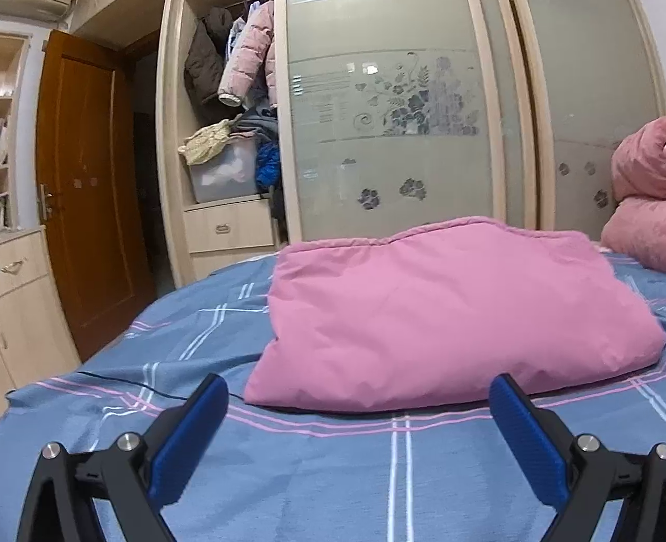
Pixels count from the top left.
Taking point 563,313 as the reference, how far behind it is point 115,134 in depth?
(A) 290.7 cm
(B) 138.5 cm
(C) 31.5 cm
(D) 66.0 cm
B
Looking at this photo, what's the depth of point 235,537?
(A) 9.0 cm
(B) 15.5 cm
B
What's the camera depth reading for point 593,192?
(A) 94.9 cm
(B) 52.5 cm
A
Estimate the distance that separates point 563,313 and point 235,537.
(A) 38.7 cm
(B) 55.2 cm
A
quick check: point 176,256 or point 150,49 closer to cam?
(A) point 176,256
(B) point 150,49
A
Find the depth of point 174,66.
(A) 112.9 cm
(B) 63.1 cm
A
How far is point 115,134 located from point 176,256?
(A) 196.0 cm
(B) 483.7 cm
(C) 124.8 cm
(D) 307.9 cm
C
